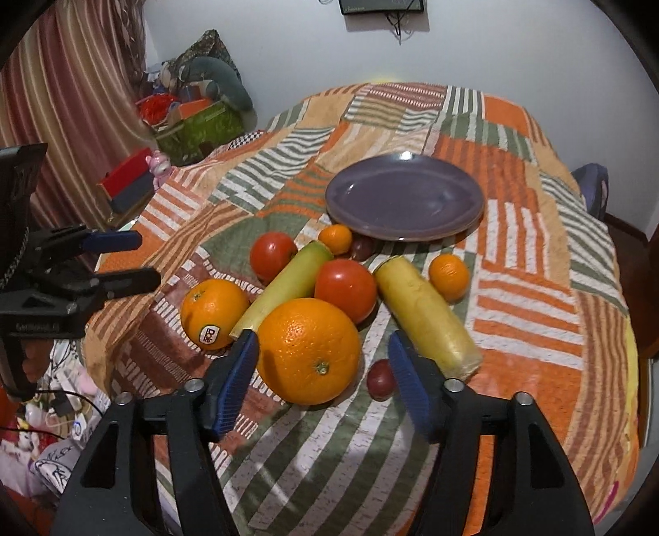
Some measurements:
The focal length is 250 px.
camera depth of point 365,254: 24 cm
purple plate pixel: 404,202
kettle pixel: Kettle not visible
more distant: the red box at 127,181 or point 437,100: The red box at 127,181
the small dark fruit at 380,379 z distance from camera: 14 cm
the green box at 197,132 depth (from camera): 119 cm
